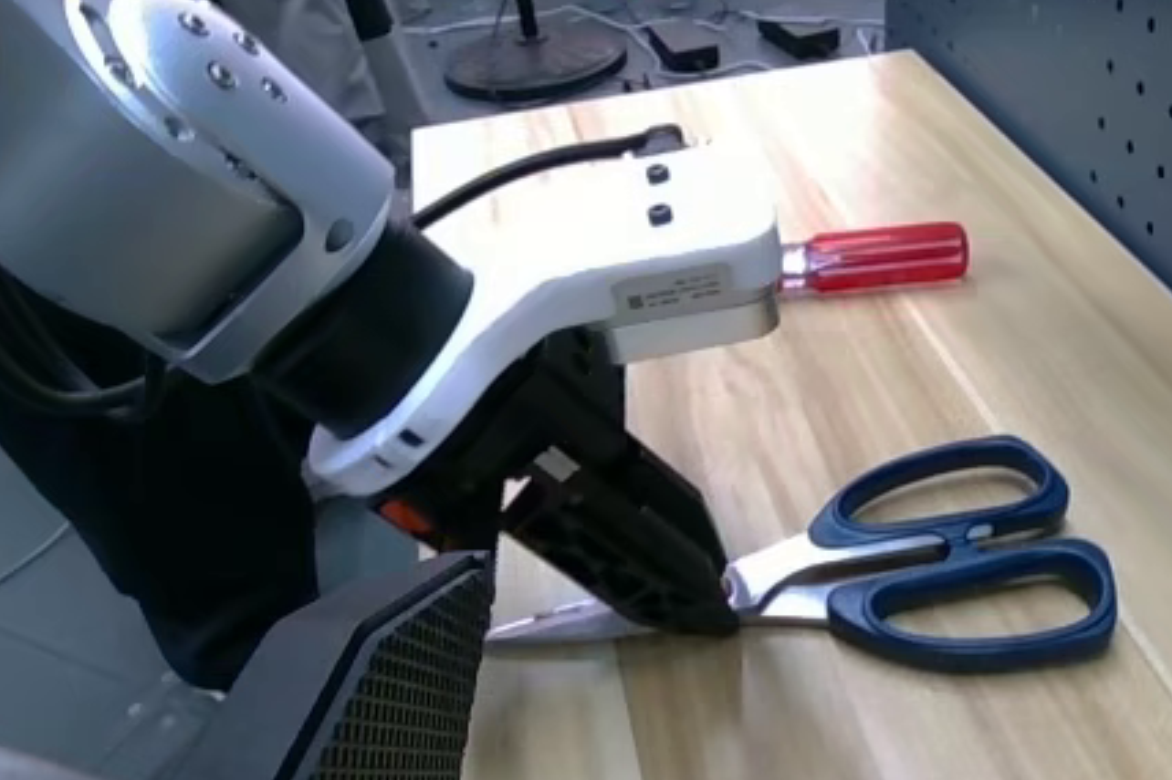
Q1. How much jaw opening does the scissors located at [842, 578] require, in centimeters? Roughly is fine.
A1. 10 centimeters

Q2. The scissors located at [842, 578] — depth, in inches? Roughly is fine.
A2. 12 inches

